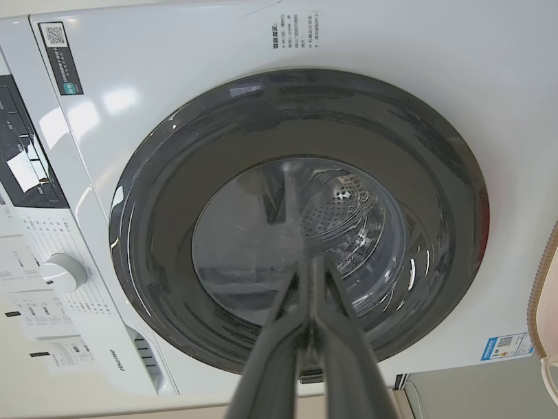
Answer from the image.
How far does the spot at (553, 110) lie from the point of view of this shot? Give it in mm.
425 mm
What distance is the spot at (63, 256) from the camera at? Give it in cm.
55.5 cm
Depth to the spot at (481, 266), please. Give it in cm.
52.2 cm
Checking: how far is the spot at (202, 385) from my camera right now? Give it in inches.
26.5 in
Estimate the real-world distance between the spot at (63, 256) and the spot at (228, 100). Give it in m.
0.382 m
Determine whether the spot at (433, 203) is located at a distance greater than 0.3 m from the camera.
Yes
